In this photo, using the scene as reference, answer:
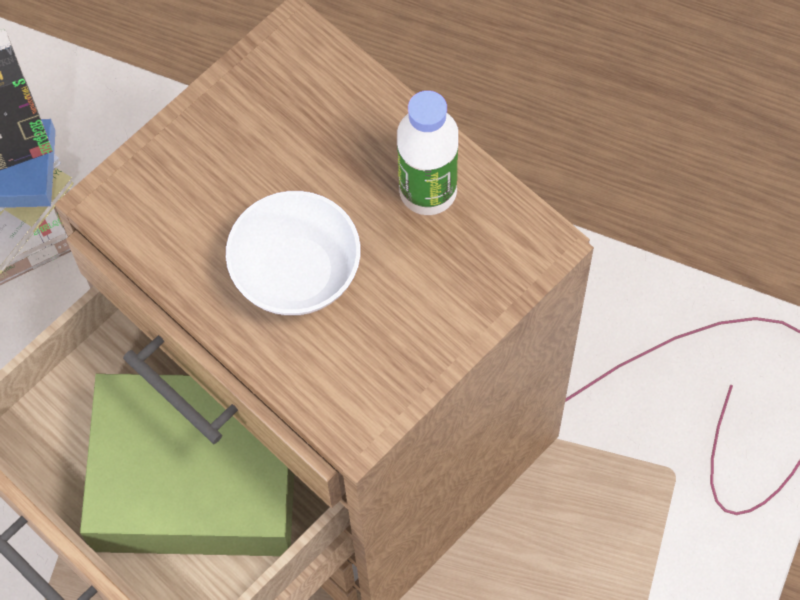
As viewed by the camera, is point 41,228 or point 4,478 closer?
point 4,478

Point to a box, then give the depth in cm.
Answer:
[179,477], 163.3 cm

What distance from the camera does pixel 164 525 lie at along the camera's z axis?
1.616m

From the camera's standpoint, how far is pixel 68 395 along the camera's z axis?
5.685 feet

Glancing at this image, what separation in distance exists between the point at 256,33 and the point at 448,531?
56.2cm

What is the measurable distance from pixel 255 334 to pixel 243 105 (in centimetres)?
21.5

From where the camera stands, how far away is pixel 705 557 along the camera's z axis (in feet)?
6.472

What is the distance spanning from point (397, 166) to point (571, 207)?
1.334m

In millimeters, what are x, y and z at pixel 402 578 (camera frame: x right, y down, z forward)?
(3, 280, 1897)

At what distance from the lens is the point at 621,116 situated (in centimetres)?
297.7

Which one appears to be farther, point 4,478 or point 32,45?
point 32,45

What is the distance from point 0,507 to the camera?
2007mm

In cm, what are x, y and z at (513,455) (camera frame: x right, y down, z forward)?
(11.5, 15.7, 190.8)

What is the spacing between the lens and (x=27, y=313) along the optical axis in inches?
82.45

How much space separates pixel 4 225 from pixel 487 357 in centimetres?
75.7

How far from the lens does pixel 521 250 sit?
1577 mm

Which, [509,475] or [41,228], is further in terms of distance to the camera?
[41,228]

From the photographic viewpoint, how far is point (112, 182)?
63.34 inches
